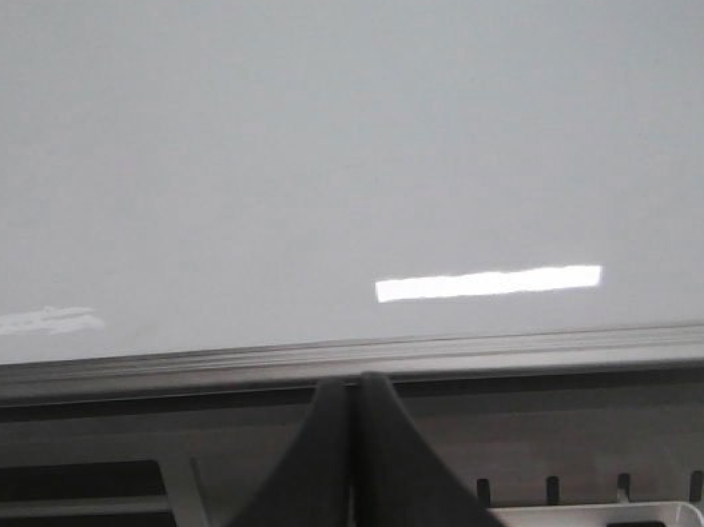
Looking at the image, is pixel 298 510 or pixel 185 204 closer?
pixel 298 510

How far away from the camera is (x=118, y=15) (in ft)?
1.164

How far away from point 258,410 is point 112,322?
0.087 m

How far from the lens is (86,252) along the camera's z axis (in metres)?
0.344

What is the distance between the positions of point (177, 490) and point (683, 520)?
293 millimetres

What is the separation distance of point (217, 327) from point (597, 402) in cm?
19.7

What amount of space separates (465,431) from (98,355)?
196 mm

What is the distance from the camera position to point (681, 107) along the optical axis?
1.014ft

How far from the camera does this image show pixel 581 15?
320mm

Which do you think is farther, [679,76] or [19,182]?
[19,182]

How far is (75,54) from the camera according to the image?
35.6 cm

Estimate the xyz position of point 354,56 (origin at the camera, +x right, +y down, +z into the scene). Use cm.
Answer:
(0.1, -10.6, 33.3)

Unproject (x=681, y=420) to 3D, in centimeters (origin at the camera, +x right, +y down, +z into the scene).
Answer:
(17.4, 8.3, 34.9)

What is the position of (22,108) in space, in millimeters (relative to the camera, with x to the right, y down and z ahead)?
(-179, -84, 358)

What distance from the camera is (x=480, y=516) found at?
7.3 centimetres

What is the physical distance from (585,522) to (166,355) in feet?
0.842

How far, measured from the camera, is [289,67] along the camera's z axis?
338mm

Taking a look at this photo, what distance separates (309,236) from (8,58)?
0.198m

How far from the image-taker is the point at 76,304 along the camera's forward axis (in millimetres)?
342

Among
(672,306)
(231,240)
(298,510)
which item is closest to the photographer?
(298,510)

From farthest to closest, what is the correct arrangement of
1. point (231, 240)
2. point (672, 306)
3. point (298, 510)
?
point (231, 240)
point (672, 306)
point (298, 510)

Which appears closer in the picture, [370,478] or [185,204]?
[370,478]

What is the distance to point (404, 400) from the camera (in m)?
0.324
